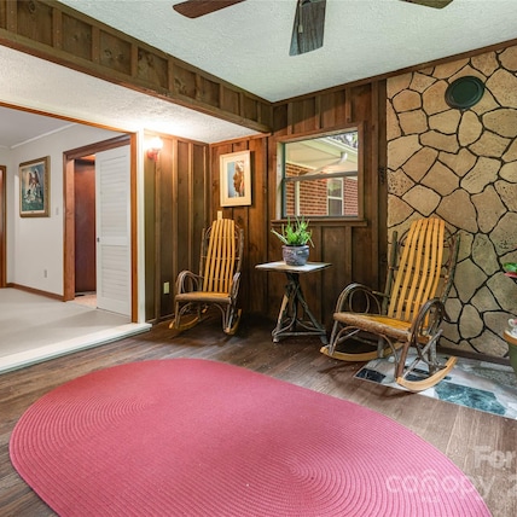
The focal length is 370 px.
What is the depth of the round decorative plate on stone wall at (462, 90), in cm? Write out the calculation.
Edge pixels: (445, 92), (484, 92)
Real span ≈ 31.4 cm
Apparent span = 484 − 445 = 39 px
Distance = focal length × real span / apparent span = 370 × 31.4 / 39 = 297.9 cm
